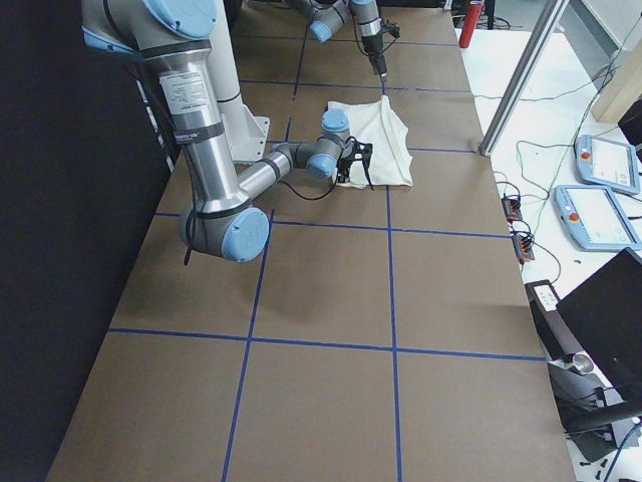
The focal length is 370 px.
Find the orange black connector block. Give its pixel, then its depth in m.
(512, 207), 1.375 m
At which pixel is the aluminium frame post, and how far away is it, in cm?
(509, 111), 126.0 cm
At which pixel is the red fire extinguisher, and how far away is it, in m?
(471, 16), 1.962 m
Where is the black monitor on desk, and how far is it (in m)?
(603, 312), 0.874 m
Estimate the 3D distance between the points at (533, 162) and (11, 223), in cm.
175.1
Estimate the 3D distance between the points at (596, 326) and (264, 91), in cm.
148.1
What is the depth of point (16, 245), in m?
0.756
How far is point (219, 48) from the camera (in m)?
1.129
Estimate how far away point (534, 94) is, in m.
1.844
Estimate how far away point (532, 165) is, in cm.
156.0
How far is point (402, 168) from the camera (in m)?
1.378
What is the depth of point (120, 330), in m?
1.031
